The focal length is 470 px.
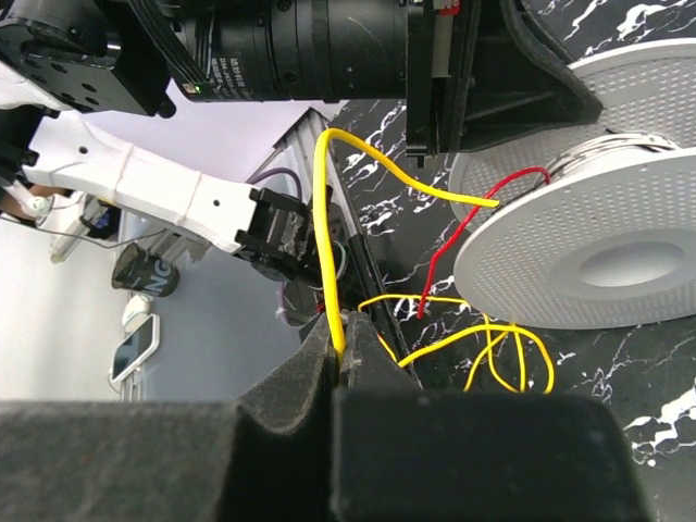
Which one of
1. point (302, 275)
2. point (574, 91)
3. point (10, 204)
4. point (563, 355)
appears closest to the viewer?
point (574, 91)

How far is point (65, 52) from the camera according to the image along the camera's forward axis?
208mm

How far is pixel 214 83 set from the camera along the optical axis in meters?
0.21

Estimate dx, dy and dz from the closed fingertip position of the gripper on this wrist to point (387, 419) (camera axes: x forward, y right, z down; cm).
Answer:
(-11.7, 0.4, -0.8)

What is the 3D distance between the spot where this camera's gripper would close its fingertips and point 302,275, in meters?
0.40

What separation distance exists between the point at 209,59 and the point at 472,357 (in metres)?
0.33

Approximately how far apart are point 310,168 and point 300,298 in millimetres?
222

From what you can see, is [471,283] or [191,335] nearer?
[471,283]

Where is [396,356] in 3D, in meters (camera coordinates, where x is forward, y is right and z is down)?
(0.482, 0.050, 0.098)

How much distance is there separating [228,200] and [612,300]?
0.35 meters

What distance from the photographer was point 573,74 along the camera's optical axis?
219 millimetres

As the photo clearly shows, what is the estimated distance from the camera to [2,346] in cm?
218.3

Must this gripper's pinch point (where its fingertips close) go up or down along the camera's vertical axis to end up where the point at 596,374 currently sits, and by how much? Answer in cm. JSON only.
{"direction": "down", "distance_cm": 6.7}

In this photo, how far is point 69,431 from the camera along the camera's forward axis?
0.03m

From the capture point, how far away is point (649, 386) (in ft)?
1.05

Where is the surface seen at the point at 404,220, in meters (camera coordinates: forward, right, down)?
(0.547, 0.066, -0.047)

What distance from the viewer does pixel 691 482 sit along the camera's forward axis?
284mm

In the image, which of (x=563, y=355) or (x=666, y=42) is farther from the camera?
(x=563, y=355)

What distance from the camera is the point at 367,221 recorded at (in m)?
0.59

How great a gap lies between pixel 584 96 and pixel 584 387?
0.23 metres

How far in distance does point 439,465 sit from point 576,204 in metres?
0.20

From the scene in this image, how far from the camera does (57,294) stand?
2494 millimetres

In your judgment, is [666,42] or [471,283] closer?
[666,42]

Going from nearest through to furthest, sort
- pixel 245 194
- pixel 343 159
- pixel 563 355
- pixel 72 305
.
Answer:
pixel 563 355, pixel 245 194, pixel 343 159, pixel 72 305

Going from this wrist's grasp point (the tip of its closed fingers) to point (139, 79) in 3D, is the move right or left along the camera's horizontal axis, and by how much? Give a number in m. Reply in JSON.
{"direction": "left", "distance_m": 0.093}

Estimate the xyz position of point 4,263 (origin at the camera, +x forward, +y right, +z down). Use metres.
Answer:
(2.391, -1.696, 0.014)

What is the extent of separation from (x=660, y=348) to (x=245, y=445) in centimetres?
36.9
